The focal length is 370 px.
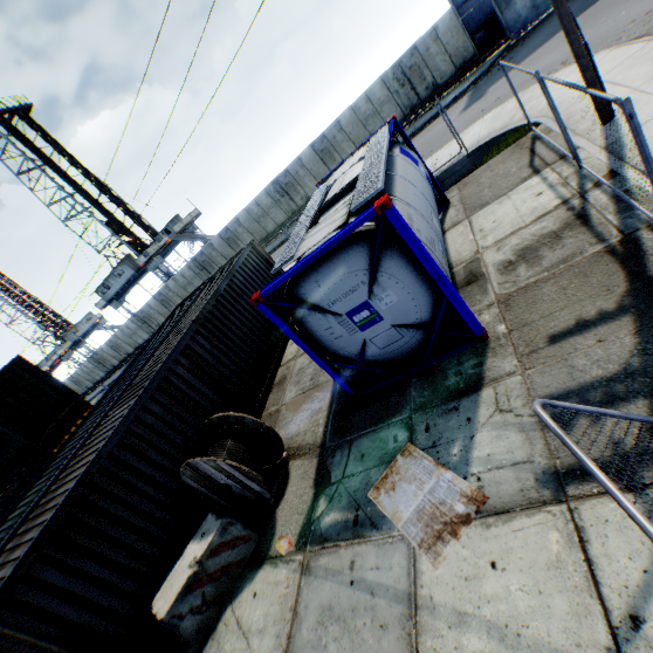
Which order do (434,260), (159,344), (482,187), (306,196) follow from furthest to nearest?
(306,196) → (159,344) → (482,187) → (434,260)

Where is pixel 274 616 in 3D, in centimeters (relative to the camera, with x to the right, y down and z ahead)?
(-78, 430, 540)

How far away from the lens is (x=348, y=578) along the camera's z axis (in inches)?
198

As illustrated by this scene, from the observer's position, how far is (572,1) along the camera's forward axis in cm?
1939

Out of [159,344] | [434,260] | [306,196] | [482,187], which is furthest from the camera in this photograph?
[306,196]

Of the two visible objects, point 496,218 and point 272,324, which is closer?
point 496,218

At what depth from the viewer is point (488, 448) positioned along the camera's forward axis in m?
5.02

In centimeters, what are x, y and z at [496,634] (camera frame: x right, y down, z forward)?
(165, 299, 356)

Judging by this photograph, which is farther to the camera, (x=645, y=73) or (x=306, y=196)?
(x=306, y=196)

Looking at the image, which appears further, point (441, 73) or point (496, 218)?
point (441, 73)

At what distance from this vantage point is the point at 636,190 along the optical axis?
6.63m

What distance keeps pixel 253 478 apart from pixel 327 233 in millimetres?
4566

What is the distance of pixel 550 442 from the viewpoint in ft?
14.9

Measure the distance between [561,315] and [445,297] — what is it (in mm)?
1711

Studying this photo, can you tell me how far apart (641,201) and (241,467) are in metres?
8.10

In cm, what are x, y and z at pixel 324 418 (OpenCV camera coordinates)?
(-5, 202, 813)

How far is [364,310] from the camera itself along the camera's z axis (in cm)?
650

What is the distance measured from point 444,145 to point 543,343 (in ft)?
47.5

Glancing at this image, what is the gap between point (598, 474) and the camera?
2484 mm

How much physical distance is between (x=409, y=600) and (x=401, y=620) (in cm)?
21

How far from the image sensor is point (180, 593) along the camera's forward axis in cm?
590

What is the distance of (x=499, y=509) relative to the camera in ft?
14.4

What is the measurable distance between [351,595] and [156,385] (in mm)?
5852
